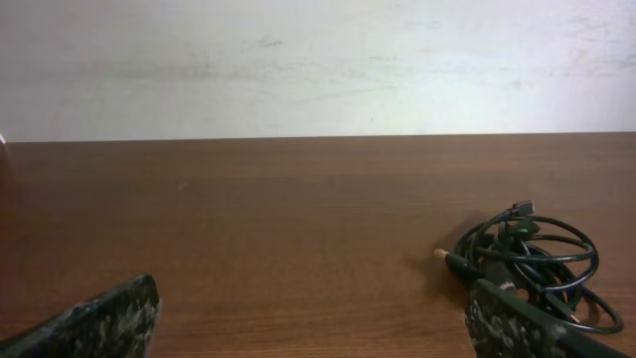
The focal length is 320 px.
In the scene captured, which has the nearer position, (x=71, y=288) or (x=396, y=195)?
(x=71, y=288)

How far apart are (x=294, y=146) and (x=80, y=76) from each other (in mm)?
391

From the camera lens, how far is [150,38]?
531 mm

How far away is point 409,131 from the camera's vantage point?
0.63 m

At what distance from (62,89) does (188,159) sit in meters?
0.27

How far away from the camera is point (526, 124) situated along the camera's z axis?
0.63 metres

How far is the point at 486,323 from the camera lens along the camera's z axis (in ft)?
0.28

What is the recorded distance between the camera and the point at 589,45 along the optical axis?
0.56 m

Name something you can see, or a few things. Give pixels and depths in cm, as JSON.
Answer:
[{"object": "white wall", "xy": [318, 60], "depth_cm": 55.8}]

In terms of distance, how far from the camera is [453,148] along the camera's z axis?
57.7 centimetres

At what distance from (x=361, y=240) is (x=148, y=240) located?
0.24 m

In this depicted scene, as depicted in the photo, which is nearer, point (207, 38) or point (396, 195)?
point (396, 195)

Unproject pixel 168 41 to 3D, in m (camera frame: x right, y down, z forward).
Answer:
(-0.250, -0.230, 0.534)

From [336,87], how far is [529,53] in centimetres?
34.4

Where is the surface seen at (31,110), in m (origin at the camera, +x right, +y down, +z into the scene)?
(-0.524, -0.125, 0.583)

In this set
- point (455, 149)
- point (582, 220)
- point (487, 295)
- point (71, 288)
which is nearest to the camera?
point (487, 295)

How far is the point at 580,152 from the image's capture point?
1.851 feet

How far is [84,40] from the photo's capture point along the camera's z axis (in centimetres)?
52.8
